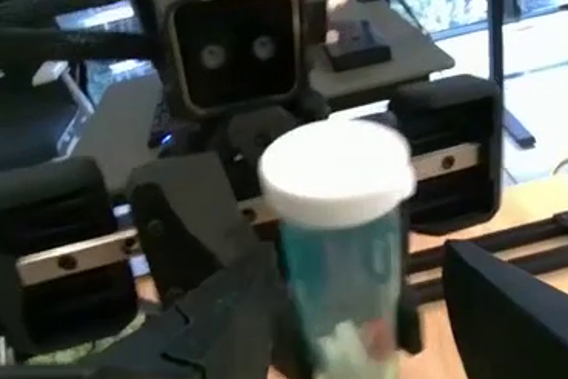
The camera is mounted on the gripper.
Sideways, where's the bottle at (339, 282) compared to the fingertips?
left 0.7 cm
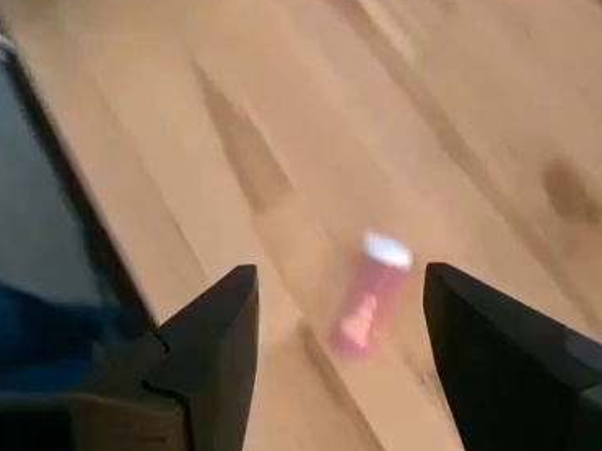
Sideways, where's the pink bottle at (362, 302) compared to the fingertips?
right 2.4 cm
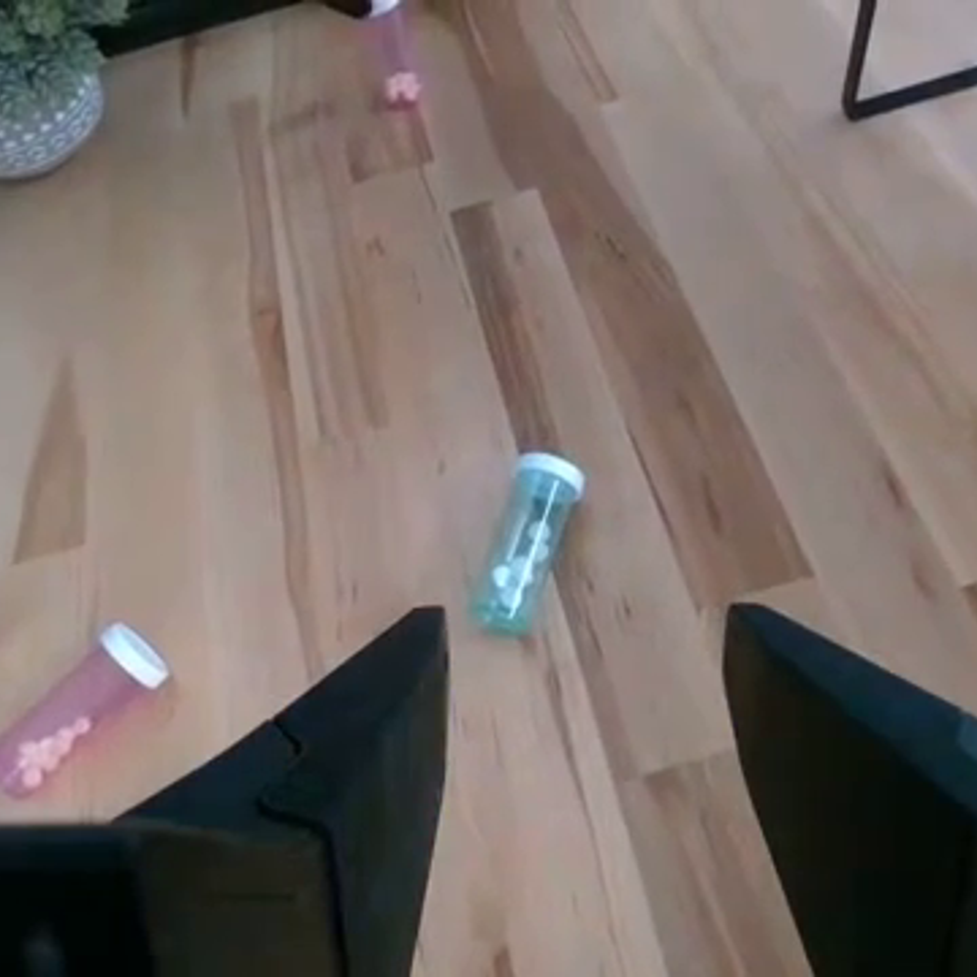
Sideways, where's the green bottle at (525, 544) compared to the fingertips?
left 0.7 cm
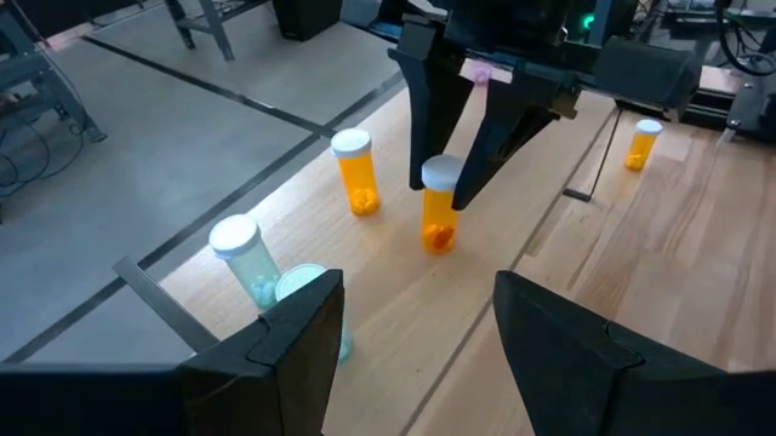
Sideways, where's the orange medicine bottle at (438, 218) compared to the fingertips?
right 1.9 cm
